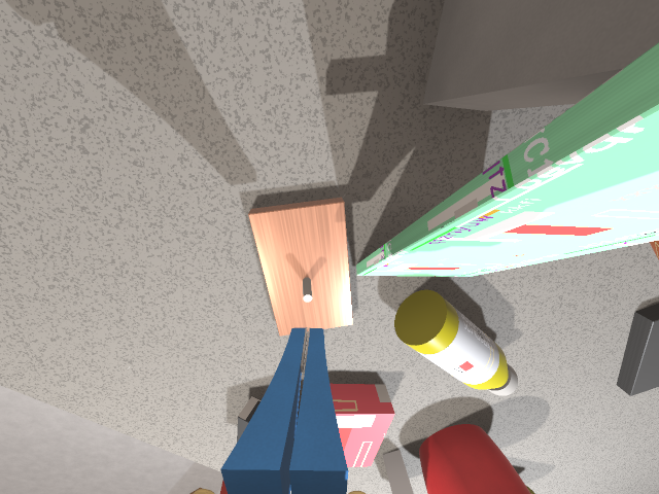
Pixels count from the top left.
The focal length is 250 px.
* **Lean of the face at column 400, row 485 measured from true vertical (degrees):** 0
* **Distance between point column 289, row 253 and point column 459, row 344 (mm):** 132
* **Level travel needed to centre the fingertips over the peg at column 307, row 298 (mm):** 3
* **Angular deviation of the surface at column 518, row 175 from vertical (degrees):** 0
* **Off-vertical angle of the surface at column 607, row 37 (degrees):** 0
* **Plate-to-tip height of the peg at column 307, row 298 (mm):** 20
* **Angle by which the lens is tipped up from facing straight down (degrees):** 27
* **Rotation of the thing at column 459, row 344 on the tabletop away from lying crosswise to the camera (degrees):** 42
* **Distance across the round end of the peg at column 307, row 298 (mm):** 6
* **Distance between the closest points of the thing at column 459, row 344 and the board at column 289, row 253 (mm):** 32
